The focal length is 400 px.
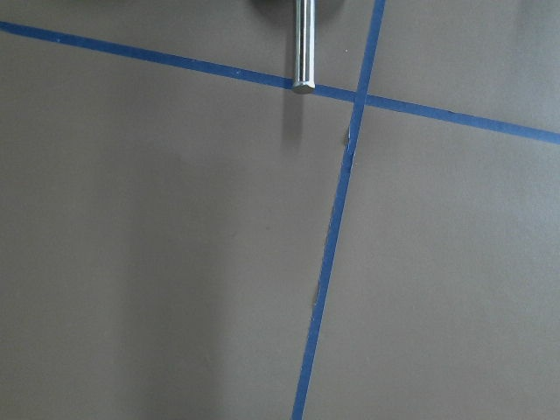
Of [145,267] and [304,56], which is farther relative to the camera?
[145,267]

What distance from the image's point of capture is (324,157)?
386 millimetres

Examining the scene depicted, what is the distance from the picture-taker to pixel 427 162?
1.277 feet

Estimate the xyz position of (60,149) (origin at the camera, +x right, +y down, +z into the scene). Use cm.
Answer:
(-20.5, -5.6, 37.7)

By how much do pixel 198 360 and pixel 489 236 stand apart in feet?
1.000

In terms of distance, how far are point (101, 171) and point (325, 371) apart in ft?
0.931

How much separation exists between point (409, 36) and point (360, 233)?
0.636 feet

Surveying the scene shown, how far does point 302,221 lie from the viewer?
1.266ft

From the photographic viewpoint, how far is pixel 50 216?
37.7 centimetres

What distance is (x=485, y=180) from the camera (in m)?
0.392

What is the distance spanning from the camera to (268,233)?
38.5 cm

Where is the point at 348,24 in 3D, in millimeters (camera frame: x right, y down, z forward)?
(64, -175, 385)

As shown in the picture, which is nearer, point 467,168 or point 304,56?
point 304,56

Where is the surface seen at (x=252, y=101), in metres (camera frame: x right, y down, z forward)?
(-0.027, -0.101, 0.382)

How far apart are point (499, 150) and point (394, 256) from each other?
0.145m

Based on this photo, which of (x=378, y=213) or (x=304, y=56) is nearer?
(x=304, y=56)

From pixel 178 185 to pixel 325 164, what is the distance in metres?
0.141

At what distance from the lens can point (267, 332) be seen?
386 mm

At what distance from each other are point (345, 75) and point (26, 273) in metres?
0.353

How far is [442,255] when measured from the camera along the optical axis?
15.40 inches

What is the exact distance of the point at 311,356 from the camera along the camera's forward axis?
1.273 feet
